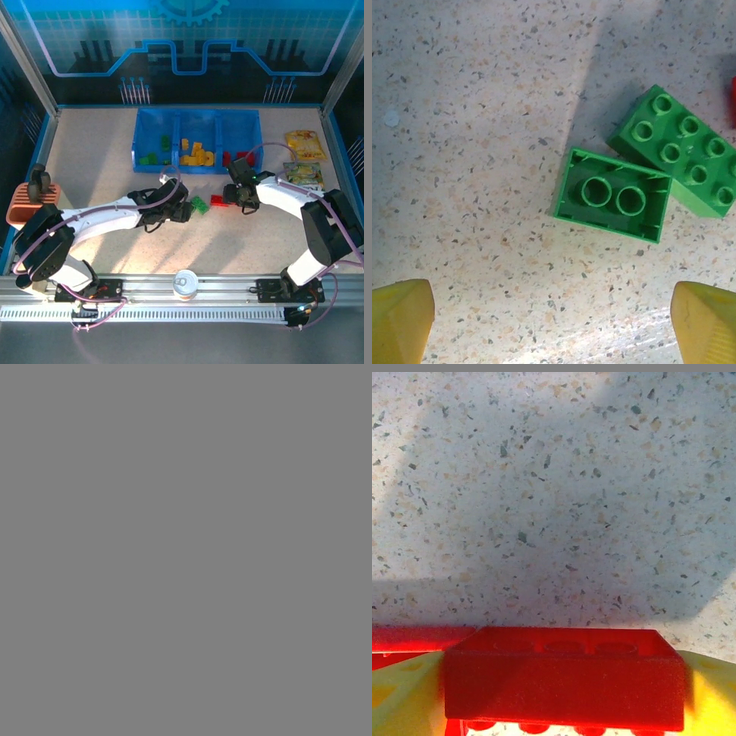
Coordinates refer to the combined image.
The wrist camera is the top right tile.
(1) I want to know how far the upturned green brick located at (612, 195) is from the camera. Answer in inches.
Solution: 5.5 inches.
(2) I want to know how far the studs-up green brick located at (684, 151) is from the camera. Answer in inches.
Solution: 5.7 inches.
(3) I want to know how far the spot at (504, 245) is from the camera. Answer in inches.
Solution: 5.9 inches.
(4) I want to know how far the spot at (487, 253) is from the camera. Answer in inches.
Solution: 5.8 inches.
(5) I want to know how far the spot at (454, 99) is from the camera. Answer in inches.
Solution: 6.0 inches.
(6) I want to know how far the spot at (571, 160) is from the camera. Answer in inches.
Solution: 5.7 inches.
